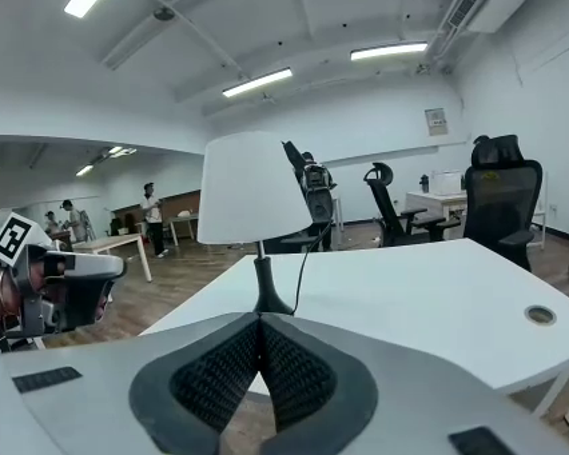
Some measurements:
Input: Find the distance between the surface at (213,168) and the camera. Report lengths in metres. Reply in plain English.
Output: In camera coordinates, the surface at (213,168) has a depth of 0.31 m.
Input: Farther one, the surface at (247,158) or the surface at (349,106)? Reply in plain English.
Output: Of the surface at (247,158) and the surface at (349,106), the one with the larger depth is the surface at (349,106).
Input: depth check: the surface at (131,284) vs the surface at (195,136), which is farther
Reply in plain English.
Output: Depth comparison of the surface at (131,284) and the surface at (195,136): the farther is the surface at (195,136).
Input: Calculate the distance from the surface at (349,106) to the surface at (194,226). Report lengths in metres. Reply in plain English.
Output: The distance of the surface at (349,106) from the surface at (194,226) is about 4.84 m.
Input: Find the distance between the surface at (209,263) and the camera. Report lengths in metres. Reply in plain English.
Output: From the look of it, the surface at (209,263) is 3.27 m from the camera.
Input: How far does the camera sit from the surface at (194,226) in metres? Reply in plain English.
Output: The depth at the surface at (194,226) is 5.32 m.
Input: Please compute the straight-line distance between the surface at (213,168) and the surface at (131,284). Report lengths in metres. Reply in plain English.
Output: A straight line from the surface at (213,168) to the surface at (131,284) would be 3.25 m long.
